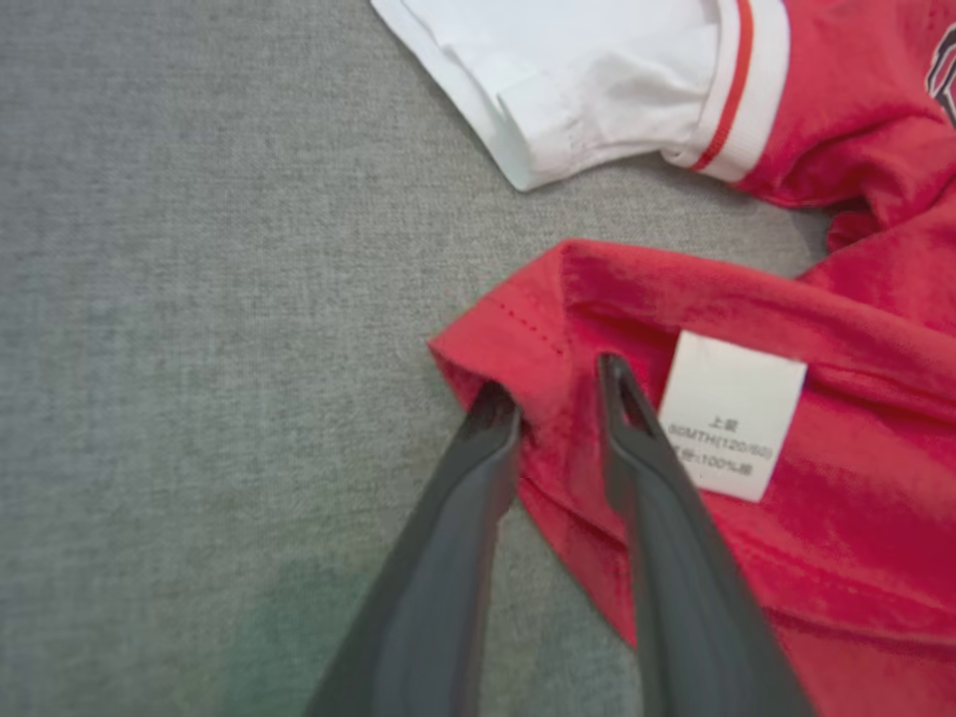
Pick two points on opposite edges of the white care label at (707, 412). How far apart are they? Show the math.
Real size ~ 2.7 cm
Edges: (661, 400), (786, 435)
Apparent size = sqrt((786 - 661)**2 + (435 - 400)**2) = 130 px
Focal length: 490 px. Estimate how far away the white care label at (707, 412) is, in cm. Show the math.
Depth = focal length * real size / apparent size = 490 * 2.7 / 130 = 10.2 cm
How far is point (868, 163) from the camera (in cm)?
12.0
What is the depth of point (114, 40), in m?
0.112
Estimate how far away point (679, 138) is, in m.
0.125
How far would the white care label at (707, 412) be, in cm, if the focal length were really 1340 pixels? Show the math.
Depth = focal length * real size / apparent size = 1340 * 2.7 / 130 = 27.8 cm
